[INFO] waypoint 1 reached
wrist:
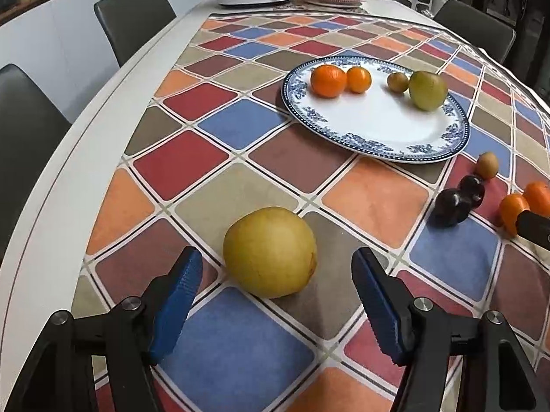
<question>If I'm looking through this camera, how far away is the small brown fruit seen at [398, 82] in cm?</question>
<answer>Maybe 28.3 cm.</answer>
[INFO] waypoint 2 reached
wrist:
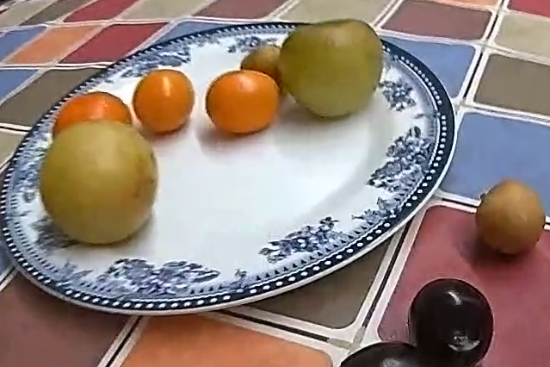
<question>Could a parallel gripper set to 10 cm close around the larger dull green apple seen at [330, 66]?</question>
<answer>yes</answer>
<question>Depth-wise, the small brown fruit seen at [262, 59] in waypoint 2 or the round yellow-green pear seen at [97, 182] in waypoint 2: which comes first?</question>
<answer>Pretty sure it's the round yellow-green pear.</answer>
